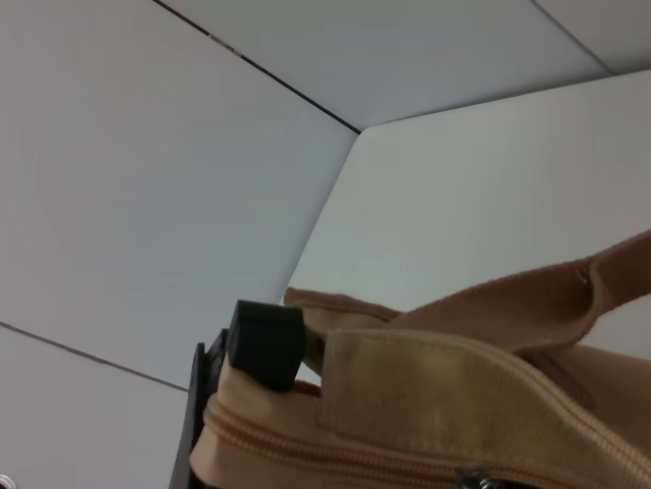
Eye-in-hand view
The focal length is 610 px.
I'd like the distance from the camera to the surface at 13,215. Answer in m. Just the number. 0.666
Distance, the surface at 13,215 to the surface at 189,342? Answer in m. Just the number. 0.244
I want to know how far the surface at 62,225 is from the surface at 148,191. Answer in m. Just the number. 0.099
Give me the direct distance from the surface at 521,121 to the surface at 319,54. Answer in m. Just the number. 0.233
